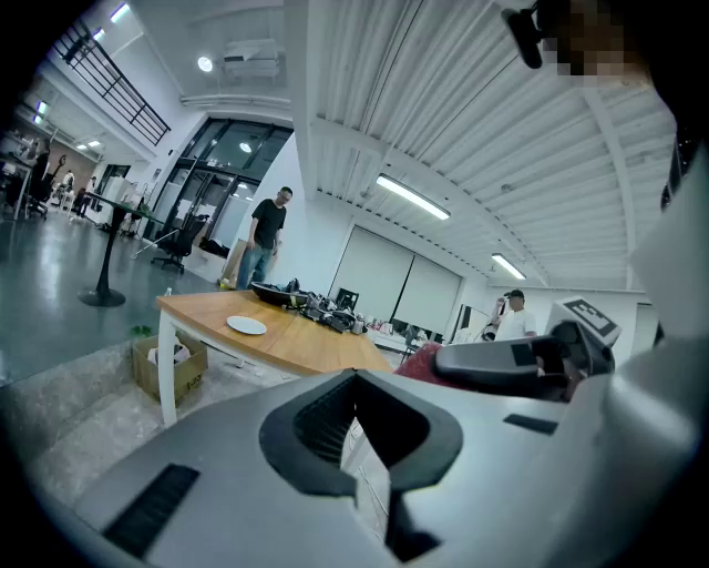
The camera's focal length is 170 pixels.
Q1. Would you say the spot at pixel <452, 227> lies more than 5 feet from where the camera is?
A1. yes

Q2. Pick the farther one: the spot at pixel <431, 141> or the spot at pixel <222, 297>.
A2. The spot at pixel <431, 141> is deeper.

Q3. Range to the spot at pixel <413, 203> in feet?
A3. About 9 feet.

